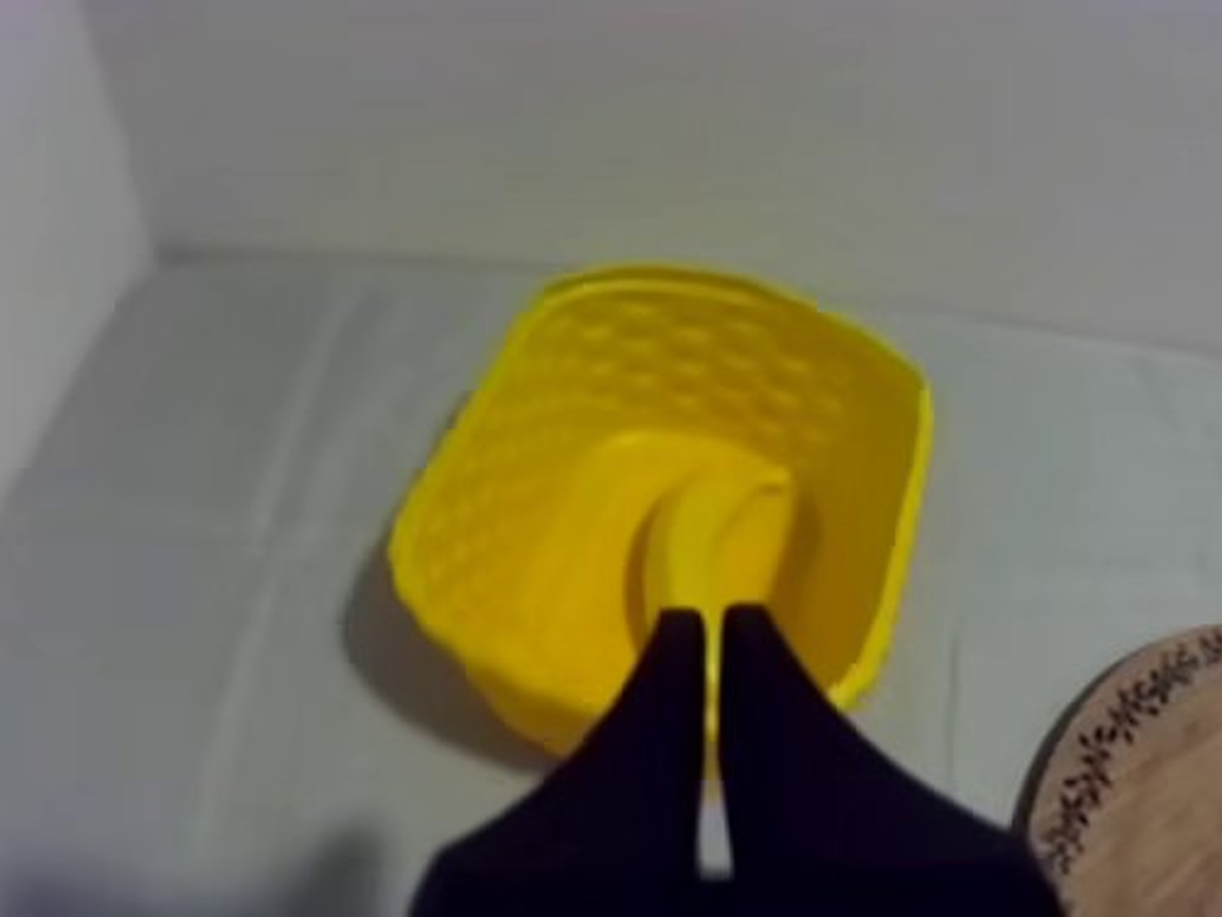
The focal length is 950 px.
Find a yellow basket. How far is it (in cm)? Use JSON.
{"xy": [518, 464], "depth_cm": 44.6}
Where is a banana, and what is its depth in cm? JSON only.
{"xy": [723, 525], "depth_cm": 48.6}
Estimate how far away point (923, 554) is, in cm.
50.7
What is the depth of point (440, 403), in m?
0.535
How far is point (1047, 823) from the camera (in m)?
0.396
